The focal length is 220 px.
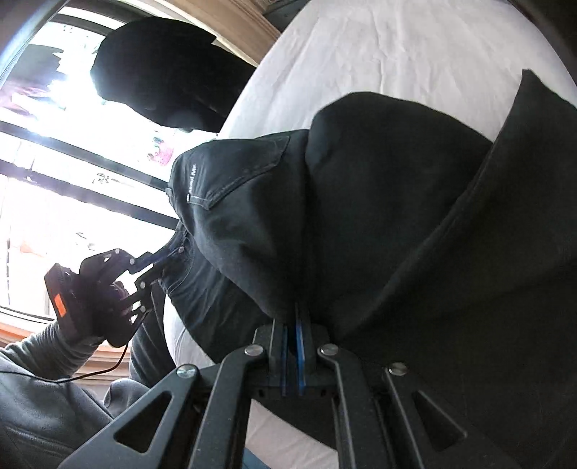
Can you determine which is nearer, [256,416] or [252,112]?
[256,416]

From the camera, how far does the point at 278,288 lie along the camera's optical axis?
11.7cm

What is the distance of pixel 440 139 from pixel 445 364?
14.3 cm

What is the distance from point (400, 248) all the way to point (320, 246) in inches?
1.99

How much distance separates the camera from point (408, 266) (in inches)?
4.34

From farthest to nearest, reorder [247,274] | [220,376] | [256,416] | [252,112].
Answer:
[252,112] → [256,416] → [247,274] → [220,376]

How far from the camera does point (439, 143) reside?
11.1 centimetres

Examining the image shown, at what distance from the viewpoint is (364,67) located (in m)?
0.226

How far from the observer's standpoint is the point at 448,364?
0.300ft

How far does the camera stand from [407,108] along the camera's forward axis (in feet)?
0.411

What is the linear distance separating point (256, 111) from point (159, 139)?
220.5 cm

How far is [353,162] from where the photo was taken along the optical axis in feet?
0.462

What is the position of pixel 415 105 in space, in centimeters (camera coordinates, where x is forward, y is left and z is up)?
(12.4, -9.7, 11.1)

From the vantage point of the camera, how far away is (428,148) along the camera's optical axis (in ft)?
0.376

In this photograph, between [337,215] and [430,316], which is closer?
[430,316]

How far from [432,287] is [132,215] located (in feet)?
4.369

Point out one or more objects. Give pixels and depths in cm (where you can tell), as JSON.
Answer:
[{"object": "pants", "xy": [379, 216], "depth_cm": 12.9}, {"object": "window", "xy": [54, 180]}]

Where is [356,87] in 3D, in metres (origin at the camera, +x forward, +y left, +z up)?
(0.227, -0.088, 0.215)
